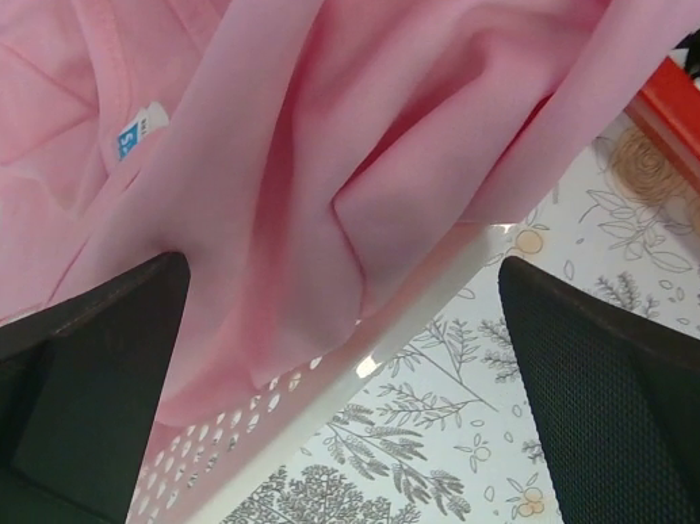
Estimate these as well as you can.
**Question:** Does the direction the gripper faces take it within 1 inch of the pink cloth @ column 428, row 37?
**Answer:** no

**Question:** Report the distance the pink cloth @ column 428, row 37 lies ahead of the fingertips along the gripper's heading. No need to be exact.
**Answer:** The fingertips would come level with the pink cloth @ column 428, row 37 after a forward move of 1 inch.

